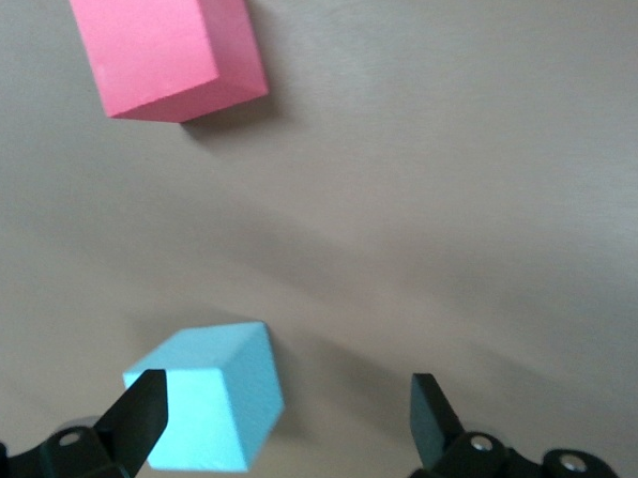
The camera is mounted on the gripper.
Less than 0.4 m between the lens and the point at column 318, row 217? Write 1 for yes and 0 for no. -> 1
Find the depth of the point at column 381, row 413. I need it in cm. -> 25.4
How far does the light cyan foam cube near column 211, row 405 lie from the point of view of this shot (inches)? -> 8.3
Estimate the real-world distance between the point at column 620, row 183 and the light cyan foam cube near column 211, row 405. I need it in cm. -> 22.9
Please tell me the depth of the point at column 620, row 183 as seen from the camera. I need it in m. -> 0.197
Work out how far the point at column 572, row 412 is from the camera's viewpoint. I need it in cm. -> 22.5
